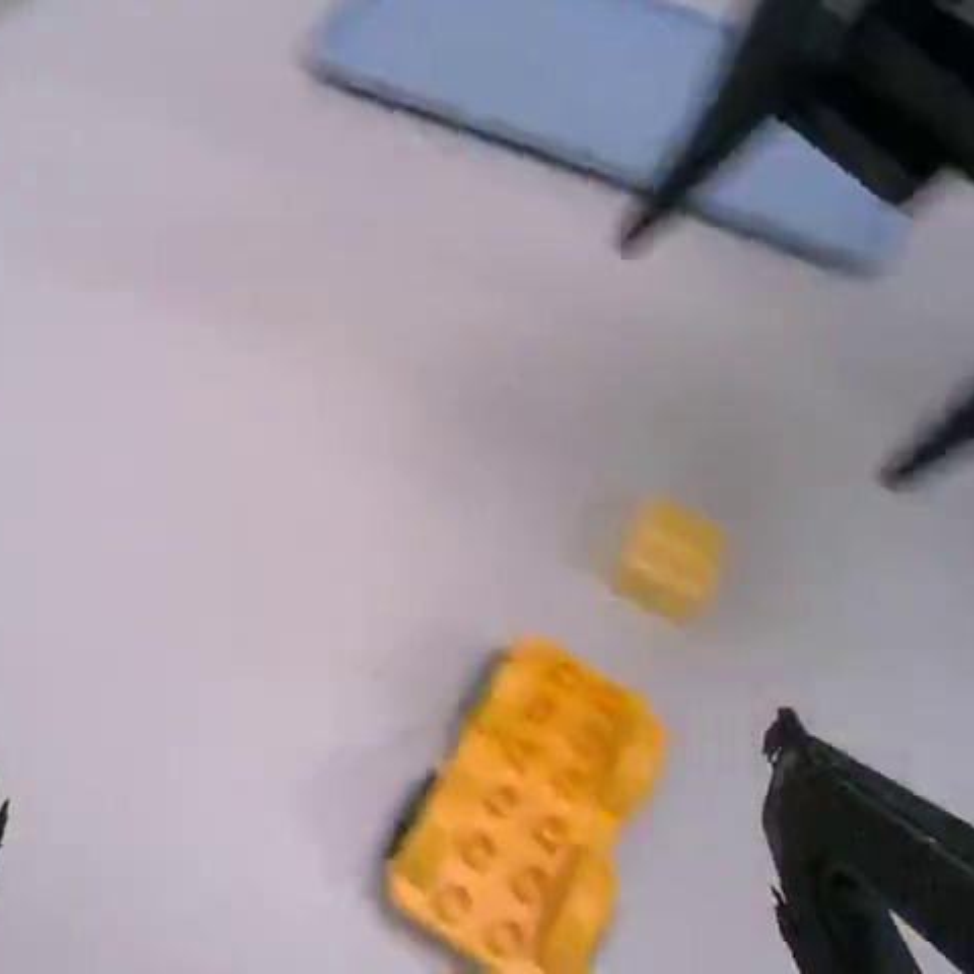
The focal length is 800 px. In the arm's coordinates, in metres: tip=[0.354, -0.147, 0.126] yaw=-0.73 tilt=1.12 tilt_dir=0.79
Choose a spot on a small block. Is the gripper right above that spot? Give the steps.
Small block: pixel (666, 559)
Going straight down, the gripper lands at: (317, 968)
Error right in the image ≈ 0.126 m
Error up in the image ≈ 0.135 m
Image right, in the arm's axes = (cos(yaw), sin(yaw)) = (cos(-0.73), sin(-0.73)) = (0.745, -0.667)
Image up, in the arm's axes = (-sin(yaw), cos(yaw)) = (0.667, 0.745)
Move = error right · image right + error up · image up = 0.126 · (0.745, -0.667) + 0.135 · (0.667, 0.745) = (0.184, 0.017) m
New position = tip + move = (0.354, -0.147) + (0.184, 0.017) = (0.538, -0.130) m
Distance to move = √(0.184² + 0.017²) = 0.185 m
Lined up (within 0.02 m)? 0.185 ≥ 0.02, so no
